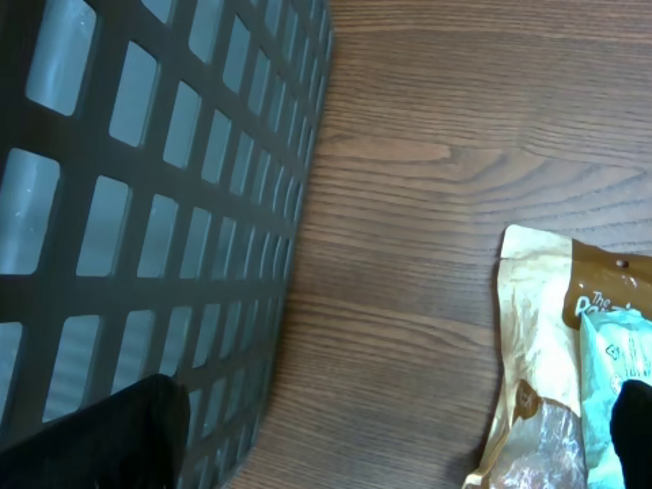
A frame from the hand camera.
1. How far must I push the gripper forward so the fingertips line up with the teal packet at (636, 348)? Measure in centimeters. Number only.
12.5
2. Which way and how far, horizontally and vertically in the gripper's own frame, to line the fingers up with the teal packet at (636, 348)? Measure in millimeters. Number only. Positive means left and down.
(-138, 88)
